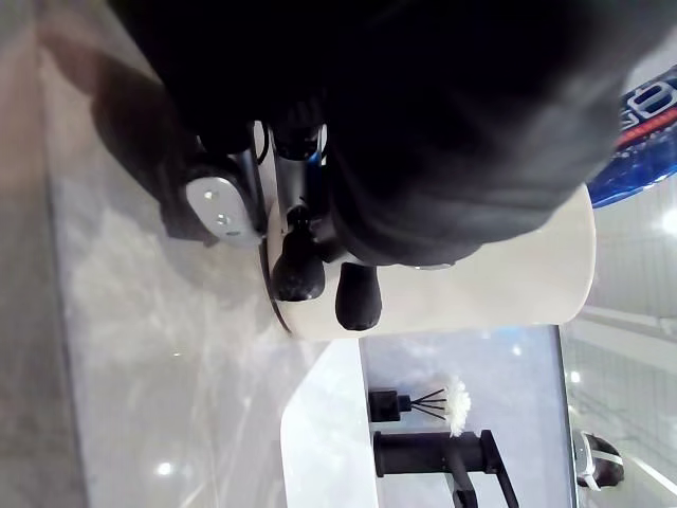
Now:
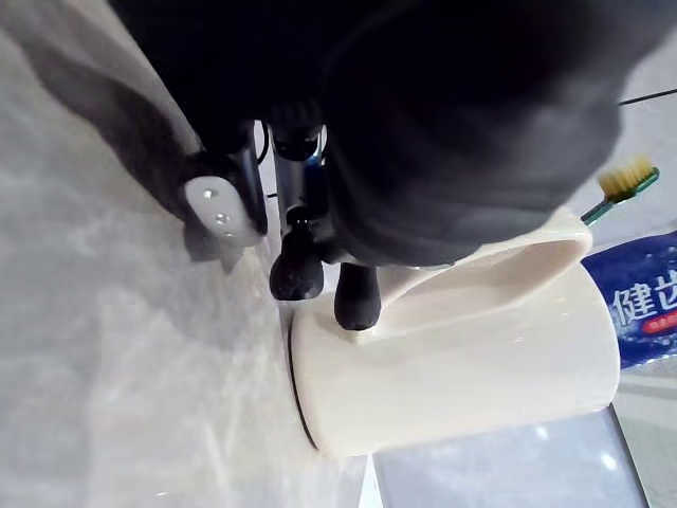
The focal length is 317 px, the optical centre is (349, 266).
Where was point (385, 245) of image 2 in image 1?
on the gripper
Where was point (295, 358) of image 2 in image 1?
hidden
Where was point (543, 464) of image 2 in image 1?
[487, 345]
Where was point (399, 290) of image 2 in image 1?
hidden
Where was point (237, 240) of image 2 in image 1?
on the gripper
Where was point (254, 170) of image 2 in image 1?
on the gripper
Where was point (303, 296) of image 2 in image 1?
on the gripper
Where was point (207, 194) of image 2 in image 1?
on the gripper
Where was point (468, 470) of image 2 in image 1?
[428, 343]
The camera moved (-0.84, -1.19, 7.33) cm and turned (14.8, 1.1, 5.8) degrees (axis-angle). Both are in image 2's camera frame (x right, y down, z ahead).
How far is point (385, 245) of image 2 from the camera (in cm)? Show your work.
Match in image 1: it moves with the camera, so can't triangulate
Depth: about 7.0 cm
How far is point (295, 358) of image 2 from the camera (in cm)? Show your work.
Match in image 1: hidden, so can't triangulate
Depth: about 13.0 cm
